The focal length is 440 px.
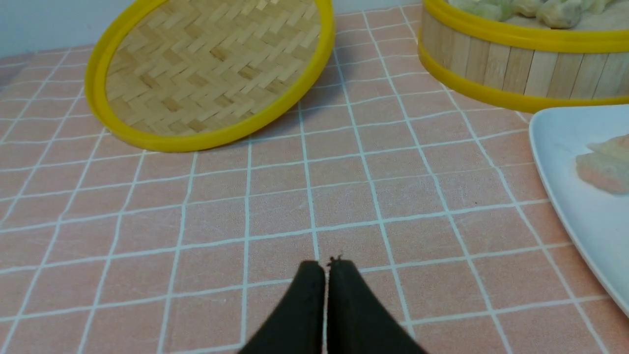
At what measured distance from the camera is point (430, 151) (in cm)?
36.3

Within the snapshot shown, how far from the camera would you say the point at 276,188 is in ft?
1.130

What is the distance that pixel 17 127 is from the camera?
44.2 cm

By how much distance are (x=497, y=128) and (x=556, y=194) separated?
94 mm

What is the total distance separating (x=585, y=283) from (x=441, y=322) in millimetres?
90

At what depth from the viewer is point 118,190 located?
0.357m

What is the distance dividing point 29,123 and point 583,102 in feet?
1.690

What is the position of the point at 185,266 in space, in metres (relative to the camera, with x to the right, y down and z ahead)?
(-0.087, 0.056, 0.295)

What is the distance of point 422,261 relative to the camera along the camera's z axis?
28.2 cm

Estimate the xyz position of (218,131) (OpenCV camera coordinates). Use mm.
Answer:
(-84, -44, 380)

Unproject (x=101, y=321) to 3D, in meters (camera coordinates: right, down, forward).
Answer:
(-0.130, 0.084, 0.270)

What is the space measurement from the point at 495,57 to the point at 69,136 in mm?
392

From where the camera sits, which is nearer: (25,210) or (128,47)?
(25,210)

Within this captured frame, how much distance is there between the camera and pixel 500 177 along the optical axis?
13.10 inches

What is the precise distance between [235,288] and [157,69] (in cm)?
28.3

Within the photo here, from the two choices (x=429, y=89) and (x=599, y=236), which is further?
(x=429, y=89)

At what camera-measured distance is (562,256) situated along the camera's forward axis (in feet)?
0.906

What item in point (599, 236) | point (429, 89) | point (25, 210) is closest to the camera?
point (599, 236)

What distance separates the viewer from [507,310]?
9.95 inches

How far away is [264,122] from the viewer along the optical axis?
1.245 ft

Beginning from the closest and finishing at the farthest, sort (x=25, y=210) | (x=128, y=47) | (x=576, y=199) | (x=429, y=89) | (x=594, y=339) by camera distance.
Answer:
(x=594, y=339) → (x=576, y=199) → (x=25, y=210) → (x=429, y=89) → (x=128, y=47)

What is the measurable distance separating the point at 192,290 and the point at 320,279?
0.201 meters

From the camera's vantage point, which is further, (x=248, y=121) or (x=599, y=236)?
(x=248, y=121)
